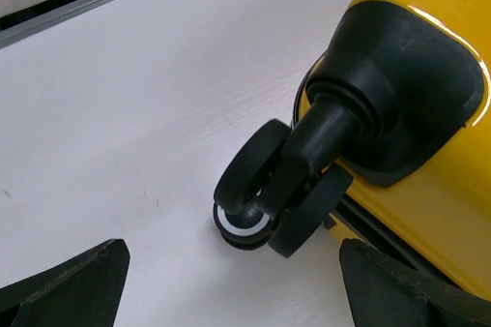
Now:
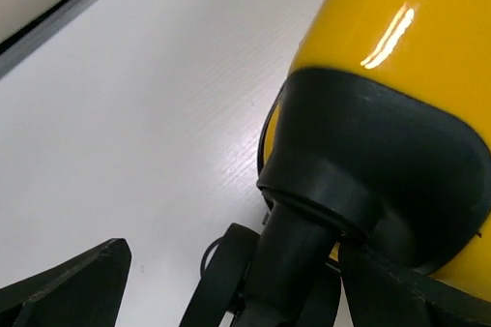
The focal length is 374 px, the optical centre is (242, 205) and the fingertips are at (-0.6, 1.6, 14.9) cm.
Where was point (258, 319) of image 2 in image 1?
[281, 182]
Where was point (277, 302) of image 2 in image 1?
[307, 160]
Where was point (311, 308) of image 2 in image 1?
[320, 190]
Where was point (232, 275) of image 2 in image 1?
[267, 149]
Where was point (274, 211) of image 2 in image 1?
[315, 103]
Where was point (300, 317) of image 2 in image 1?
[310, 193]
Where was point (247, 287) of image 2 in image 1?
[282, 152]
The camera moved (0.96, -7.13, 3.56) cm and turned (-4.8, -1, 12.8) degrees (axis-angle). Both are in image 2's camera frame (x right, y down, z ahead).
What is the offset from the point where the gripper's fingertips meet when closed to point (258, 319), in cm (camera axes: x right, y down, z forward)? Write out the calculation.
Match in image 1: (281, 182)
Lens distortion: small
Corrected for the turn = (281, 182) rotated by (4.8, 1, -12.8) degrees = (278, 142)
Disparity in y = 142 − 319 = -177 px
Pixels from centre = 142 − 205 = -63 px
Depth = (focal length × move down − pixels from centre × move ahead) ÷ disparity = (374 × (-7.13) − (-63) × 3.56) ÷ (-177) = (-2666.62 − (-224.28)) ÷ (-177) = -2442.34 ÷ (-177) = 13.8 cm
Right of the camera = (x − centre x) × depth ÷ focal length = (258 − 242) × 13.8 ÷ 374 = 0.6 cm
Down from the camera = (y − centre y) × depth ÷ focal length = (319 − 205) × 13.8 ÷ 374 = 4.2 cm
Offset = (right, down, depth) − fingertips = (0.6, 4.2, 13.8) − (-0.6, 1.6, 14.9) = (1.2, 2.6, -1.1) cm
Between the fingers? maybe
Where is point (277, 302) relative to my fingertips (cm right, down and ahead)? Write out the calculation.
Match in image 1: (307, 160)
Lens distortion: small
Corrected for the turn = (307, 160) rotated by (4.8, 1, -12.8) degrees = (299, 114)
Disparity in y = 114 − 302 = -188 px
Pixels from centre = 114 − 205 = -91 px
Depth = (focal length × move down − pixels from centre × move ahead) ÷ disparity = (374 × (-7.13) − (-91) × 3.56) ÷ (-188) = (-2666.62 − (-323.96)) ÷ (-188) = -2342.66 ÷ (-188) = 12.5 cm
Right of the camera = (x − centre x) × depth ÷ focal length = (277 − 242) × 12.5 ÷ 374 = 1.2 cm
Down from the camera = (y − centre y) × depth ÷ focal length = (302 − 205) × 12.5 ÷ 374 = 3.2 cm
Offset = (right, down, depth) − fingertips = (1.2, 3.2, 12.5) − (-0.6, 1.6, 14.9) = (1.8, 1.6, -2.4) cm
Between the fingers? maybe
